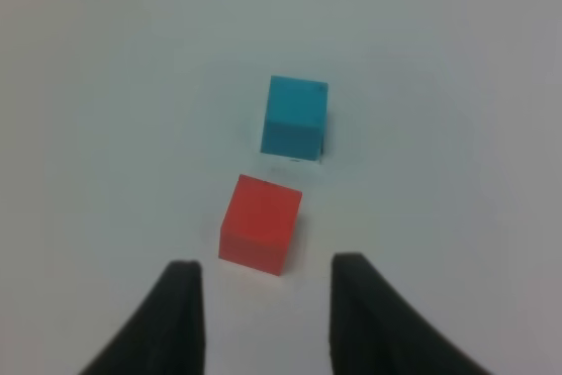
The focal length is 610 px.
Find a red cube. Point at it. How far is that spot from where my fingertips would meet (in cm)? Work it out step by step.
Where the fingertips would meet: pixel (253, 286), depth ≈ 12.0 cm
Red cube: pixel (260, 224), depth ≈ 36.3 cm
Ahead = object depth - fingertip depth = 36.3 - 12.0 = 24.3 cm
Right of the fingertips ≈ 0.9 cm
Down from the fingertips ≈ 2.4 cm
Distance = sqrt(ahead^2 + right^2 + down^2) = sqrt(24.3^2 + 0.9^2 + 2.4^2) = 24.4 cm
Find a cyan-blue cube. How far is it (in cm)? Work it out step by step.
Position in the image: (294, 117)
Edges: (291, 157), (301, 79)
Size in pixels = sqrt((301 - 291)^2 + (157 - 79)^2) = 79 px
True size ≈ 5.5 cm
Distance = focal length * true size / size in pixels = 610 * 5.5 / 79 = 42.5 cm
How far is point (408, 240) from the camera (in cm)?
40.6
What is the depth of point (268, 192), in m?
0.375
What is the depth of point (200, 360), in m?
0.109
